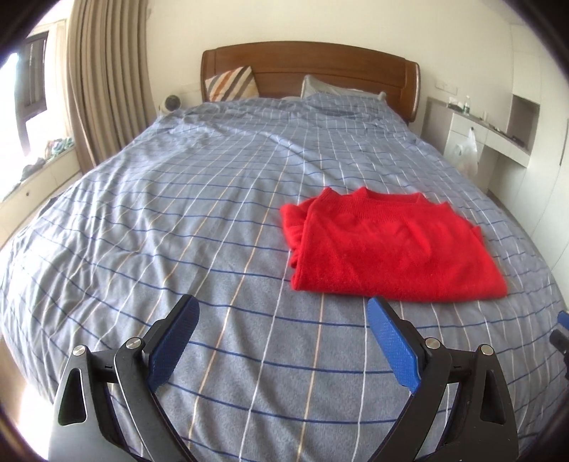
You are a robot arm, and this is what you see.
Prompt: What distance is the blue checked bed at (x=178, y=213) from the camera at (metres)? No need to be exact.
Response: 0.36 metres

Prompt: Report the depth value at the folded red sweater at (x=388, y=245). Answer in metres. No need to be exact.
Response: 0.26 metres

Prompt: Any idea how far the point at (x=442, y=178) is from the folded red sweater at (x=388, y=245) (metres)? No need to be exact.
Response: 0.47 metres

Prompt: Distance from the point at (x=362, y=97) to the blue checked bed at (x=178, y=213) (metres)? No need to be exact.
Response: 1.46 metres

